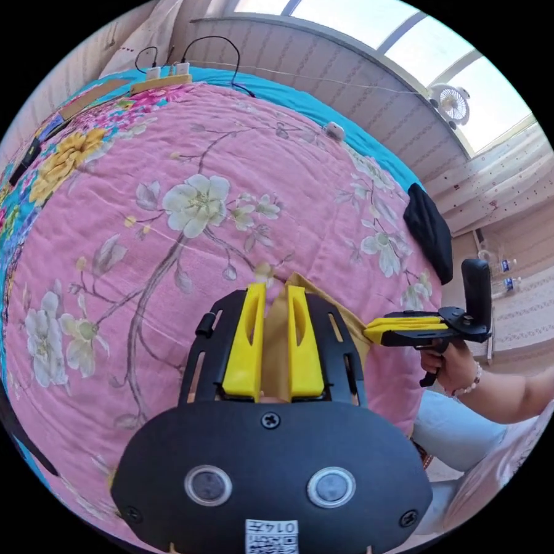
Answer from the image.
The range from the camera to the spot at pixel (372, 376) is twenty-four centimetres.
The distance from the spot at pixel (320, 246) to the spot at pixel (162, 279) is twenty-four centimetres.
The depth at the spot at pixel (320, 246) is twenty-eight centimetres.
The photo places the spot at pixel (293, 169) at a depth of thirty-one centimetres.
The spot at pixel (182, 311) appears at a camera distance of eighteen centimetres.
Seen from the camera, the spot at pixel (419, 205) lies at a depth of forty-two centimetres.
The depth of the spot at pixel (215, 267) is twenty-one centimetres.
